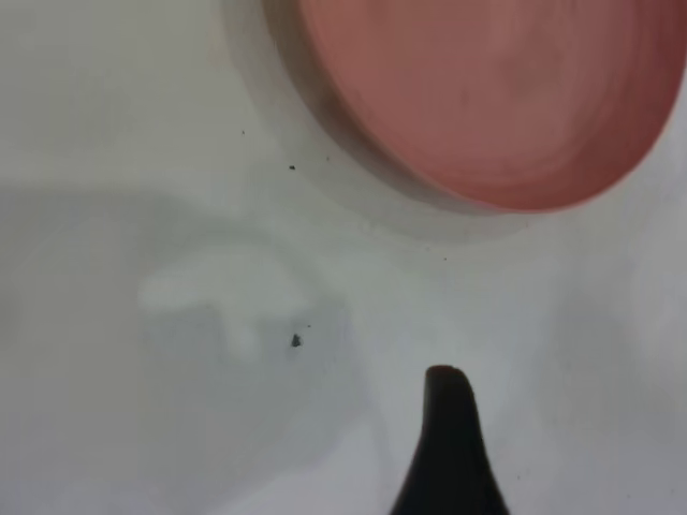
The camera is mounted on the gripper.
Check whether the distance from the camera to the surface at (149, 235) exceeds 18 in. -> no
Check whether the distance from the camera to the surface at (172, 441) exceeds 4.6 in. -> yes
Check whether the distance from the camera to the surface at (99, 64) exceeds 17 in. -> no
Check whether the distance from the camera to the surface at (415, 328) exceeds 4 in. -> yes
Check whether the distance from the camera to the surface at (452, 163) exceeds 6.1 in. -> yes
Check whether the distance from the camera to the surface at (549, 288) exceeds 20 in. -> no
